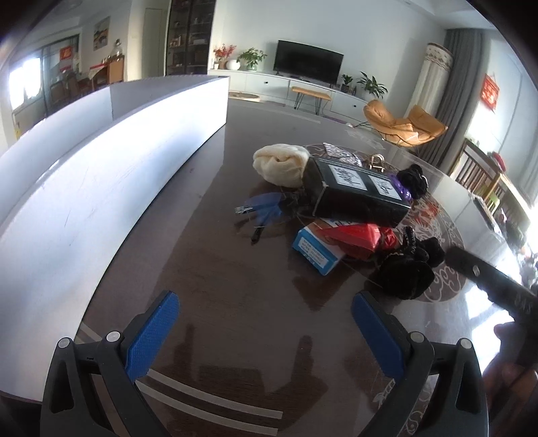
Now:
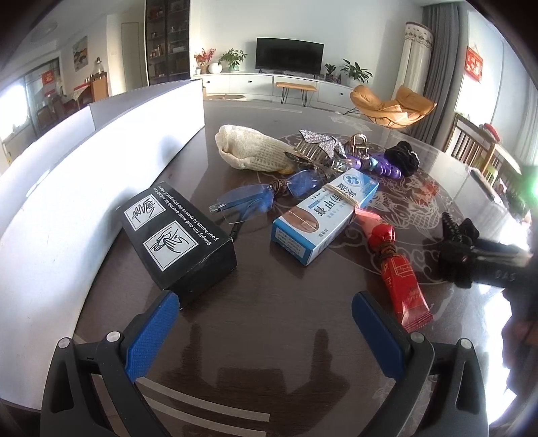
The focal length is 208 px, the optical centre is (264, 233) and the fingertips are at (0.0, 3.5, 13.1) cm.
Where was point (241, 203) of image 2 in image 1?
[263, 208]
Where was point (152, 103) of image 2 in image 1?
[180, 95]
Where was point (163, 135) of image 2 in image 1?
[188, 129]
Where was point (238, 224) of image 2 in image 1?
[260, 228]
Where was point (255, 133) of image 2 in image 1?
[291, 148]
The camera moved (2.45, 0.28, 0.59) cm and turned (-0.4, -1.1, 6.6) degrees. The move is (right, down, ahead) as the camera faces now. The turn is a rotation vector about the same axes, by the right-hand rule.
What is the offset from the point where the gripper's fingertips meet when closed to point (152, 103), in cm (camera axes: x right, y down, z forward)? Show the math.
Match in image 1: (180, 95)
Lens distortion: too large to triangulate
Estimated depth ≈ 18.0 cm
Right of the camera ≈ -13.0 cm
Down from the camera ≈ -15.1 cm
From the fingertips = (right, down, depth) - fingertips = (-13.0, -15.1, 18.0) - (0.0, 3.5, 13.1) = (-13.0, -18.6, 4.9) cm
Between the fingers? no
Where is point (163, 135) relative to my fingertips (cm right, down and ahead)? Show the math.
Match in image 1: (188, 129)
Lens distortion: too large to triangulate
Estimated depth ≈ 23.4 cm
Right of the camera ≈ -13.6 cm
Down from the camera ≈ -13.1 cm
From the fingertips = (right, down, depth) - fingertips = (-13.6, -13.1, 23.4) - (0.0, 3.5, 13.1) = (-13.6, -16.6, 10.3) cm
Between the fingers? no
